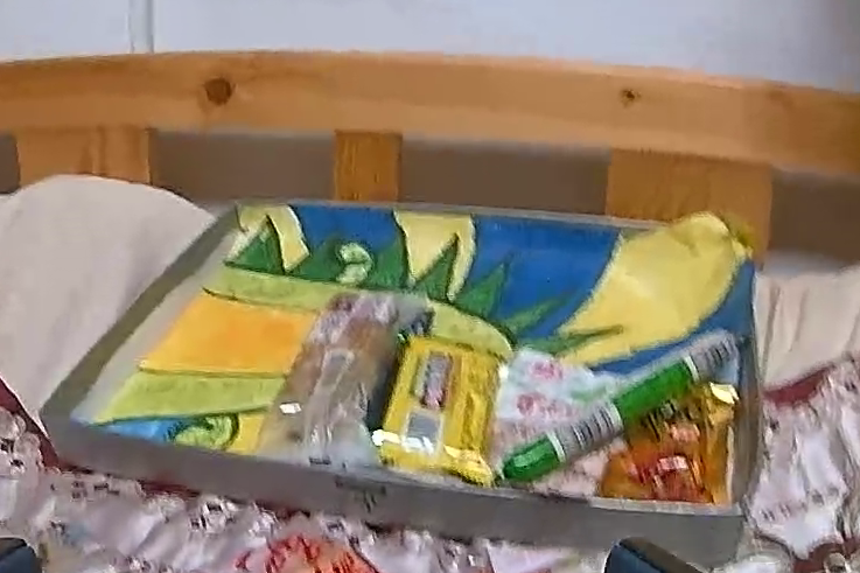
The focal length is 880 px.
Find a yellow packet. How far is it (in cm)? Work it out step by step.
Location: (439, 413)
Opposite edges: (388, 397), (491, 418)
Size in the image = sqrt((491 - 388)^2 + (418 - 397)^2) = 105 px
True size: about 5.1 cm
Depth = focal length * true size / size in the image = 880 * 5.1 / 105 = 42.7 cm
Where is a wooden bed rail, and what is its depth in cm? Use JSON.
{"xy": [685, 139], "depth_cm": 53.1}
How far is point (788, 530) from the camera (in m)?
0.332
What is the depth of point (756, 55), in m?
0.560
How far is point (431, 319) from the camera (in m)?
0.522
